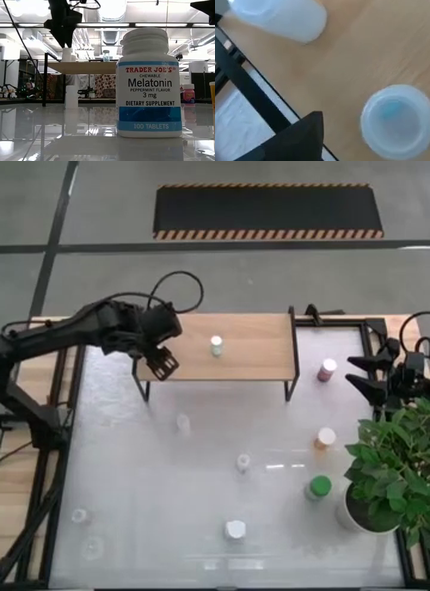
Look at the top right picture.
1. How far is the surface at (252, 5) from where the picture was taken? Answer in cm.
13.5
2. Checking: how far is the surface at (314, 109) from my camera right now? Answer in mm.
191
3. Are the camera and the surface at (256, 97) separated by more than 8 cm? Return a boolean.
True
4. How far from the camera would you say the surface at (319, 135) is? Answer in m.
0.099
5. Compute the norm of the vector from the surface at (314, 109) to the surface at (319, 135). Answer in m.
0.092
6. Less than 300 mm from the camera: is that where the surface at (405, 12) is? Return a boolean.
True
